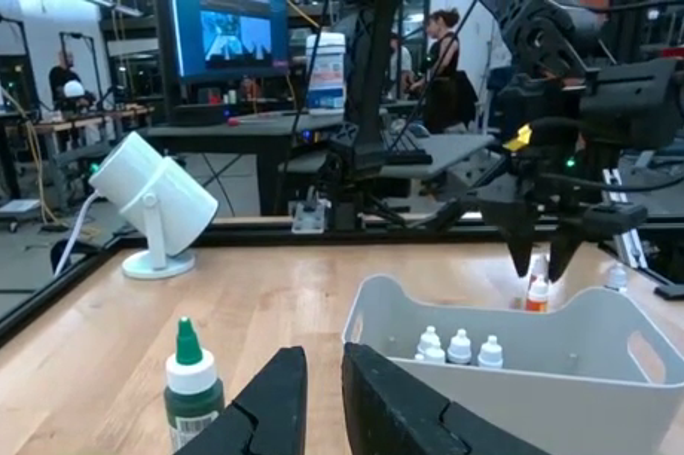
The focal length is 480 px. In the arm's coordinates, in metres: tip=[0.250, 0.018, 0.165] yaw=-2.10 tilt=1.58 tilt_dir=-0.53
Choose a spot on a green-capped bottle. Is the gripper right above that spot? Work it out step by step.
Green-capped bottle: pixel (191, 378)
Spot straight below the gripper: below the image
Error right in the image ~ -0.060 m
Error up in the image ~ 0.128 m
Image right, in the arm's axes = (cos(yaw), sin(yaw)) = (cos(-2.10), sin(-2.10)) = (-0.505, -0.863)
Image up, in the arm's axes = (-sin(yaw), cos(yaw)) = (0.863, -0.505)
Move = error right * image right + error up * image up = -0.060 * (-0.505, -0.863) + 0.128 * (0.863, -0.505) = (0.141, -0.013) m
Goal = tip + move = (0.250, 0.018) + (0.141, -0.013) = (0.391, 0.005) m
Length of the move = sqrt(0.141**2 + (-0.013)**2) = 0.142 m
Lined up (within 0.02 m)? 0.142 >= 0.02, so no
